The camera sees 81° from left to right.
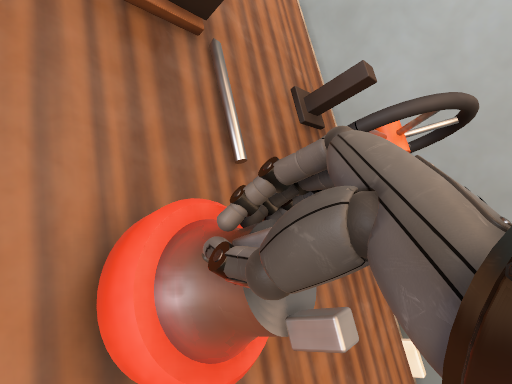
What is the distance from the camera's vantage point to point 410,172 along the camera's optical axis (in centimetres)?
7.8

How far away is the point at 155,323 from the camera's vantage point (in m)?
0.159

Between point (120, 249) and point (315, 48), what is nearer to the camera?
point (120, 249)

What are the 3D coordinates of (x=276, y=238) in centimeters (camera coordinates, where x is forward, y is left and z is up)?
(9.1, -0.6, -1.4)

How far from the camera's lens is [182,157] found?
314 millimetres

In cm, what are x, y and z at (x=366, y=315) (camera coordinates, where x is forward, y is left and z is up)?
(47.8, -17.7, -19.8)

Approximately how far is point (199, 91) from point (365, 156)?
0.313 metres

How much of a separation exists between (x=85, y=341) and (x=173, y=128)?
0.207m

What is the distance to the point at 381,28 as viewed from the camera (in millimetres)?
2492

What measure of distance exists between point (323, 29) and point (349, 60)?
465mm

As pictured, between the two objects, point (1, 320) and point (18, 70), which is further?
point (18, 70)

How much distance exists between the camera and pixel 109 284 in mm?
166

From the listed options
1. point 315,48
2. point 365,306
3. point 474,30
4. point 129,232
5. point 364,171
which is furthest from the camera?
point 315,48

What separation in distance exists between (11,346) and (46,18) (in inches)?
10.11

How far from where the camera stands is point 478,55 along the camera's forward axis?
2.043 meters

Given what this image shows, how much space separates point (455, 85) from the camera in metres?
2.132

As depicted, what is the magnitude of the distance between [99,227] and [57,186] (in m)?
0.042

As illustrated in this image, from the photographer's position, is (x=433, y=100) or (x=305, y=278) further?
(x=433, y=100)

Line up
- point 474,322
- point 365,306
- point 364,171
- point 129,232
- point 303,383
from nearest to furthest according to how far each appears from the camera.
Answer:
point 474,322 → point 364,171 → point 129,232 → point 303,383 → point 365,306

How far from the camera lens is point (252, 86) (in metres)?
0.451

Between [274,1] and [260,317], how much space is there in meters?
0.649

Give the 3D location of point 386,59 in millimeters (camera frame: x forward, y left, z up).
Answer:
(2462, -1080, 1096)

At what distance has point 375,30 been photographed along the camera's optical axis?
99.46 inches
